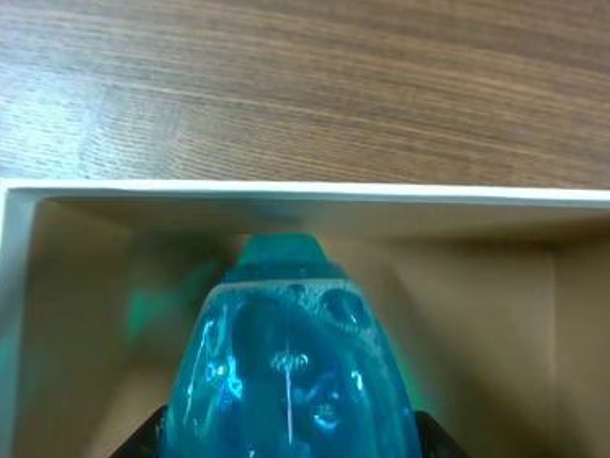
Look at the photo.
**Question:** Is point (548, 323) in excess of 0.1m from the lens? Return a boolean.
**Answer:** True

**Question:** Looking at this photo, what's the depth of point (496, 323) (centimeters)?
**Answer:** 22.2

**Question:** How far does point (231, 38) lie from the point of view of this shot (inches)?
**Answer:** 9.6

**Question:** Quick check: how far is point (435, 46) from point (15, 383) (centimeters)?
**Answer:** 20.9

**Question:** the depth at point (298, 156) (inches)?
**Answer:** 9.3

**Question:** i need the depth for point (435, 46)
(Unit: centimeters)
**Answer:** 24.0

